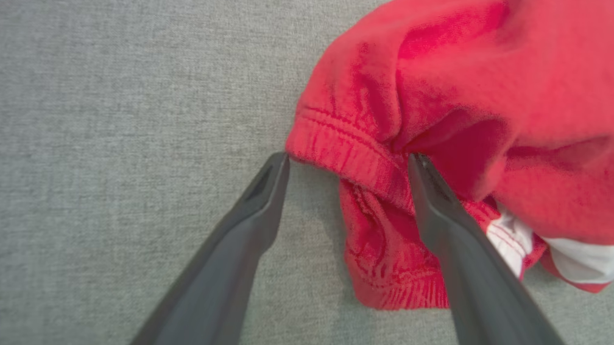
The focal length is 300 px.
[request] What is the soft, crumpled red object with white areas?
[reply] It is a piece of fabric that appears to be a garment.
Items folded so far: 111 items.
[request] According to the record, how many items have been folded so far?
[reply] 111 items.
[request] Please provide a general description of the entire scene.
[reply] A crumpled red fabric item with some white areas lies on a flat grey surface with a woven texture. The dark fingers of a gripper extend into view from the bottom of the photo, with one of them over the fabric.
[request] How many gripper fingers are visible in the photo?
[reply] Two gripper fingers.
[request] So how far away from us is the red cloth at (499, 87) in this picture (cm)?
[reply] roughly 8 cm
